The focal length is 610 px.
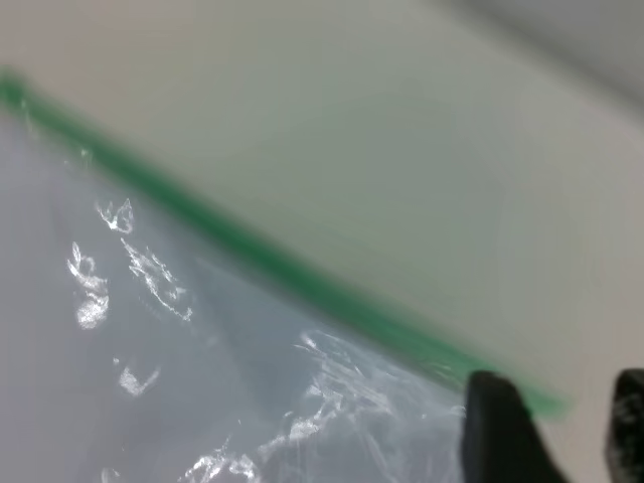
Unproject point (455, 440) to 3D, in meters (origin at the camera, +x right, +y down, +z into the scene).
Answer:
(0.067, 0.094, 0.298)

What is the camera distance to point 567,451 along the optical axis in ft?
0.99

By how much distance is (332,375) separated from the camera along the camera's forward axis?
30.4 cm

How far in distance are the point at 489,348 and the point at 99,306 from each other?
0.20 m

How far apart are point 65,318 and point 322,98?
181mm

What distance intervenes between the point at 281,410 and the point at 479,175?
0.17 meters

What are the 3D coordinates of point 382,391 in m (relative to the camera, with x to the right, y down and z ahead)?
(0.033, 0.072, 0.304)

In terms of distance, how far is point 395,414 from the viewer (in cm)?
30.1

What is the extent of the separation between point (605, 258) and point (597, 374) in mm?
65

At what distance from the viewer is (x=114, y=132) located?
0.33 metres

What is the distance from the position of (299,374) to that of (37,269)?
139 millimetres

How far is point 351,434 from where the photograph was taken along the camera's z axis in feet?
0.97

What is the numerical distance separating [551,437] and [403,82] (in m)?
0.21

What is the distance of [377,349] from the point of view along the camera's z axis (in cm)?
30.9

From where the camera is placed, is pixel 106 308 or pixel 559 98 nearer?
pixel 106 308

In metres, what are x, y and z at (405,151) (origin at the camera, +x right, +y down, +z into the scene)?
(0.050, -0.054, 0.346)

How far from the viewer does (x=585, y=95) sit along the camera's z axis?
37.1 centimetres

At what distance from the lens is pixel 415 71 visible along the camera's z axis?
36.3 cm

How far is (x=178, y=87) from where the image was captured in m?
0.34
